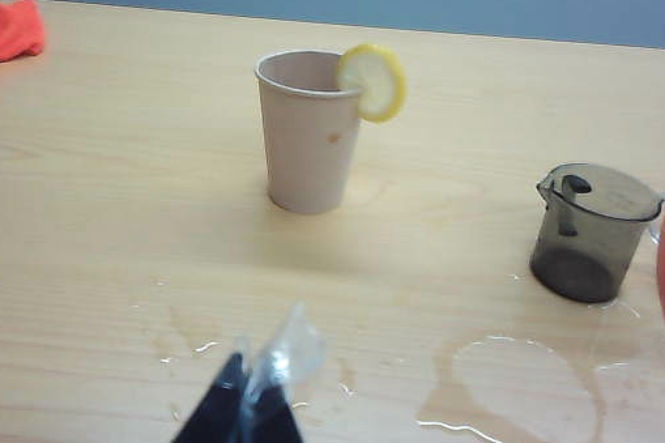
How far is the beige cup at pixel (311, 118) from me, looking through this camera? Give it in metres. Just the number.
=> 0.355
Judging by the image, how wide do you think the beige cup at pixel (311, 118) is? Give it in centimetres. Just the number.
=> 6.0
